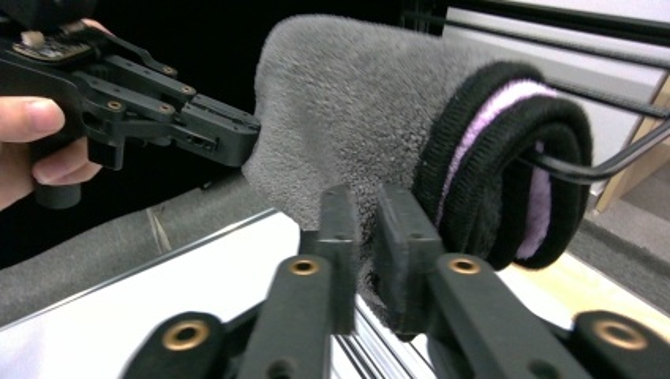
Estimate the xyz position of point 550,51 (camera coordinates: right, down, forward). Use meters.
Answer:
(0.764, -0.488, 1.204)

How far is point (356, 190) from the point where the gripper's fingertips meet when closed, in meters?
0.01

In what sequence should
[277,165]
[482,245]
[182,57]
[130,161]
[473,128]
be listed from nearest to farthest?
[473,128] → [482,245] → [277,165] → [182,57] → [130,161]

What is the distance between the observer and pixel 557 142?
0.10m

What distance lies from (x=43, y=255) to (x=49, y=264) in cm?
7.2

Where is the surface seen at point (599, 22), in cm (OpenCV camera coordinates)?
(62.4, -39.2, 80.2)

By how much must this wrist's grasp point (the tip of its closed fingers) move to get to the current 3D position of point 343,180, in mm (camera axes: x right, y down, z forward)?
(-5, -10, 20)

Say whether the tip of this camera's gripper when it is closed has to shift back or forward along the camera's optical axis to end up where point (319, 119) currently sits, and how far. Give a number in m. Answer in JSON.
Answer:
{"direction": "forward", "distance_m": 0.022}

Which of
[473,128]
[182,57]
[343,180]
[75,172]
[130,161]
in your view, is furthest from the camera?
[130,161]

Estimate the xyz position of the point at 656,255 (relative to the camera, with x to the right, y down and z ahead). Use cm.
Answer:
(106.2, 21.8, 112.5)

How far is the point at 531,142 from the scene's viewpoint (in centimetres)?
9.3

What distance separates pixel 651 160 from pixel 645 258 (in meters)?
0.42

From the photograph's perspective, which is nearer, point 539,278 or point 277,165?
point 277,165

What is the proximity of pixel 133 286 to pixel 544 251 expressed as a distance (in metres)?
0.42

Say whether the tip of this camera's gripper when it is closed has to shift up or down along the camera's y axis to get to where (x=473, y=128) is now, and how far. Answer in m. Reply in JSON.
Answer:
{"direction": "up", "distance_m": 0.022}

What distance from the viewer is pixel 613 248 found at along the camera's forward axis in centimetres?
115.6

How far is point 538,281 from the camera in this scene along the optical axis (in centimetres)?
38.2

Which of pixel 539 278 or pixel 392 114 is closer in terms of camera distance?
pixel 392 114

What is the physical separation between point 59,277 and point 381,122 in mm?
1545

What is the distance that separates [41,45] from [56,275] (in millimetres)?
1436

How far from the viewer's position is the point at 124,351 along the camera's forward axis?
1.096ft

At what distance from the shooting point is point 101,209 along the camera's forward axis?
49.39 inches

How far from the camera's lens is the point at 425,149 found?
9.4 cm

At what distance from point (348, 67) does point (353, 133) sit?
0.02m

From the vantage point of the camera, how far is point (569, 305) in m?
0.36

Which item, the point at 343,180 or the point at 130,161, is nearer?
the point at 343,180

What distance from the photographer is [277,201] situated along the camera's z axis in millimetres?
173
